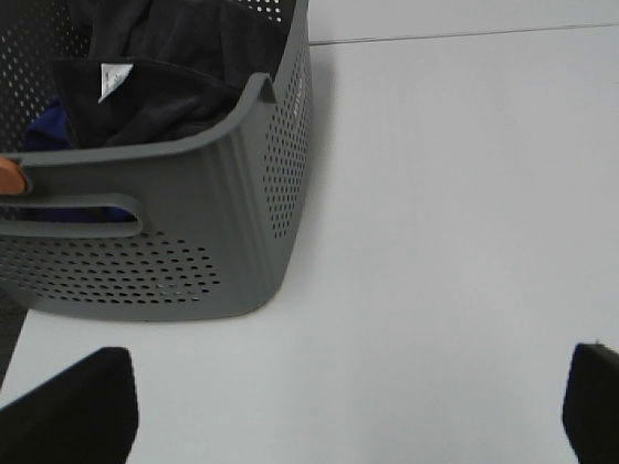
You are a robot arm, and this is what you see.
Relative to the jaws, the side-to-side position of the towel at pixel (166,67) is 0.15 metres left.
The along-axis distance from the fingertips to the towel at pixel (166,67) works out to 0.37 metres.
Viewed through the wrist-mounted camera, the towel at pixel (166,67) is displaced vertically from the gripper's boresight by 0.05 metres up.
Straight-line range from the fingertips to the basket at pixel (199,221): 0.25 metres.
